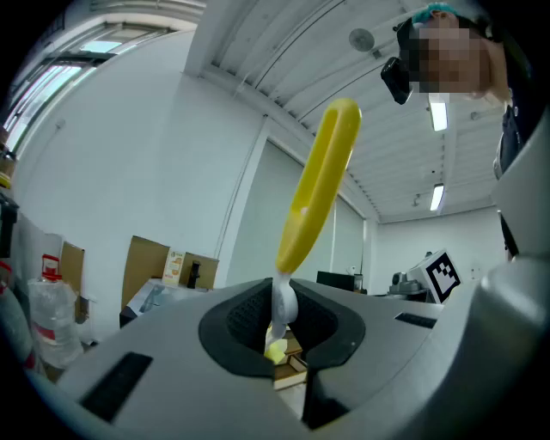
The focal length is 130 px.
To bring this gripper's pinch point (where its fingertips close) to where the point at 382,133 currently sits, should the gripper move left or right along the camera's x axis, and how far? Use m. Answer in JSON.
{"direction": "right", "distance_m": 1.728}

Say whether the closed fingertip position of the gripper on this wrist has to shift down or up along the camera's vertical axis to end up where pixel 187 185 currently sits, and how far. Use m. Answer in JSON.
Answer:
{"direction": "up", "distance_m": 0.306}

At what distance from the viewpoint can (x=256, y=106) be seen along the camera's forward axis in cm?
136.9

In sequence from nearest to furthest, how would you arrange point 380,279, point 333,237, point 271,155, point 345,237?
1. point 271,155
2. point 333,237
3. point 345,237
4. point 380,279

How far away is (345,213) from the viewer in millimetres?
2767

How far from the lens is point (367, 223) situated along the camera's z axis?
347.8 cm

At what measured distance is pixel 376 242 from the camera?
3473mm

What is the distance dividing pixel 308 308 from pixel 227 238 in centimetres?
97.4

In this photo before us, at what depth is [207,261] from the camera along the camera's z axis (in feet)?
2.73

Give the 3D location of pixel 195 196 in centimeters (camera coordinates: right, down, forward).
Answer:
(-60.8, -16.7, 88.4)

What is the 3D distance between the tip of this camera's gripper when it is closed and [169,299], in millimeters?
844

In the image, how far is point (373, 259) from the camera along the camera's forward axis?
3140 millimetres

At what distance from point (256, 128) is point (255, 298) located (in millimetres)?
1720

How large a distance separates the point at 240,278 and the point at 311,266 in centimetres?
108.6

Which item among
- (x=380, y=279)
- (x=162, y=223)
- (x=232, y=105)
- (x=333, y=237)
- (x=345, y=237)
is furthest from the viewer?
(x=380, y=279)

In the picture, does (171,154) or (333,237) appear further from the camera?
(333,237)

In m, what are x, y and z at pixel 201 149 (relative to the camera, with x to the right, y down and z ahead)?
(-0.638, -0.597, 0.946)

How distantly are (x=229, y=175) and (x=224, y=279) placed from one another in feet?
2.83

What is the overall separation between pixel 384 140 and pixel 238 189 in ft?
8.09

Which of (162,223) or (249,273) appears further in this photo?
(249,273)

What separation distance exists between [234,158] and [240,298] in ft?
4.20

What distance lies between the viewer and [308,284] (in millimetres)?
93

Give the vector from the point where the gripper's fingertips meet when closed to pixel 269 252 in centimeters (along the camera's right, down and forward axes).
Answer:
(-8.0, 32.7, 131.1)

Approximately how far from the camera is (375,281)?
3.01m

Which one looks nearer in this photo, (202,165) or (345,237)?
(202,165)

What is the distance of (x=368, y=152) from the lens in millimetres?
1946

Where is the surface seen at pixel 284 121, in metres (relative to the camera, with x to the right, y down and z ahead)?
(0.113, -1.338, 1.541)
